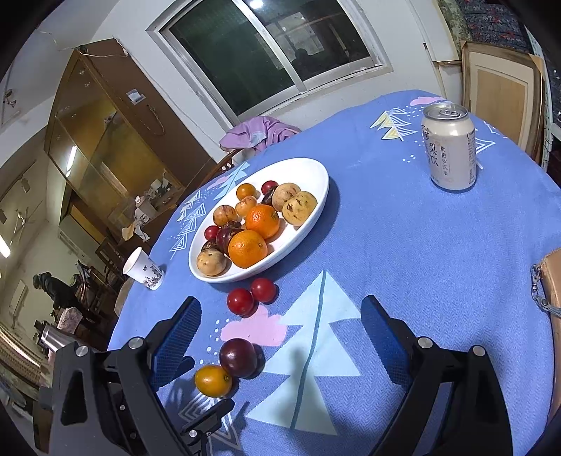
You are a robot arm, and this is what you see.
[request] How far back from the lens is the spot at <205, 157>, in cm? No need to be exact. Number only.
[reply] 142
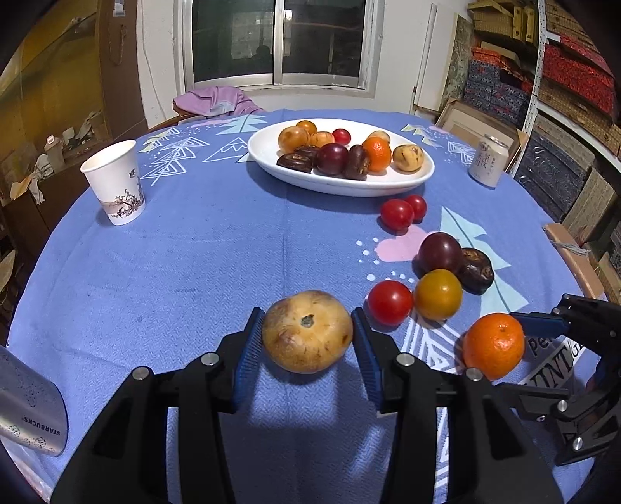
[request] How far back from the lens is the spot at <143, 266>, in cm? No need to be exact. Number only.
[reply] 18
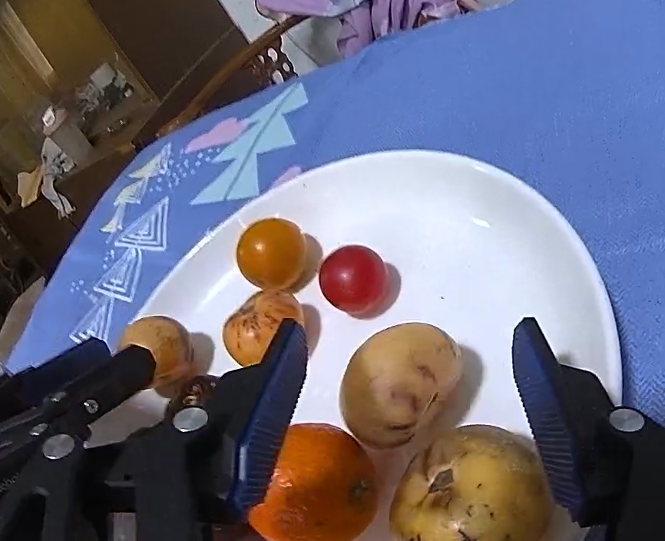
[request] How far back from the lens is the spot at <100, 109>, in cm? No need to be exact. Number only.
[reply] 137
